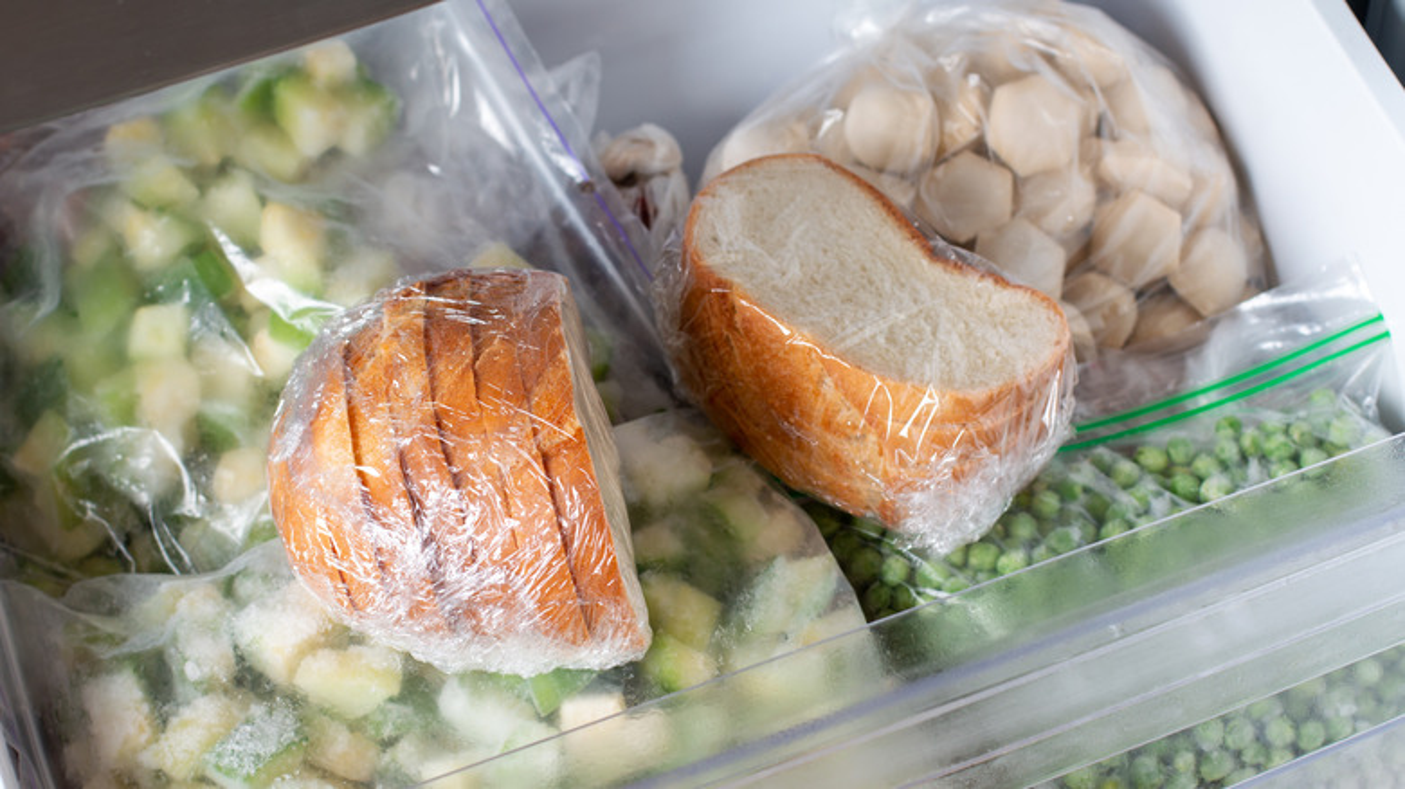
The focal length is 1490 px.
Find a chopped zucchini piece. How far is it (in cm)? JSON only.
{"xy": [348, 678], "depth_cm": 36.5}
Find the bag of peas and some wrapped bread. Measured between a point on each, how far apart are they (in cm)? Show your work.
Bag of peas: at (1168, 440), depth ≈ 44.5 cm
Wrapped bread: at (861, 352), depth ≈ 38.6 cm
Offset across the image ≈ 10.1 cm
Depth offset = 44.5 − 38.6 = 5.9 cm
Distance = √(offset across the image² + depth offset²) = √(10.1² + 5.9²) = 11.7 cm
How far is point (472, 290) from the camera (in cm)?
36.8
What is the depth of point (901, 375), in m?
0.382
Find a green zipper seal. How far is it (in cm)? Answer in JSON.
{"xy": [1225, 384], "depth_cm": 45.8}
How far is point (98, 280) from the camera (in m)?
0.408
